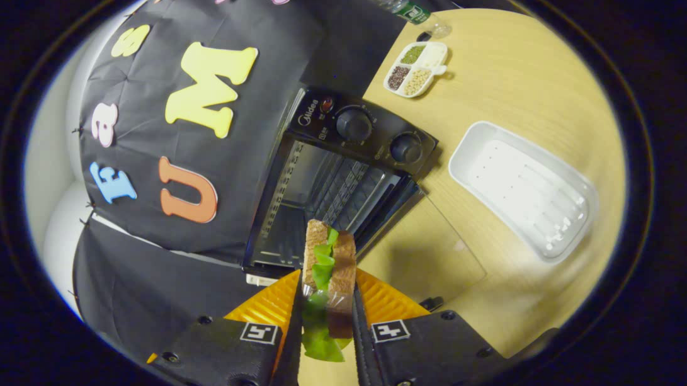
estimated depth of pixel (x=196, y=261):
0.648 meters
spatial distance pixel (x=196, y=201) to pixel (x=373, y=90):
0.792 meters
greater camera distance (pixel (x=449, y=227), pixel (x=373, y=90)):
Pixel (x=373, y=90)
depth of pixel (x=230, y=164):
0.620 meters
pixel (x=196, y=201) distance to camera:
0.665 meters
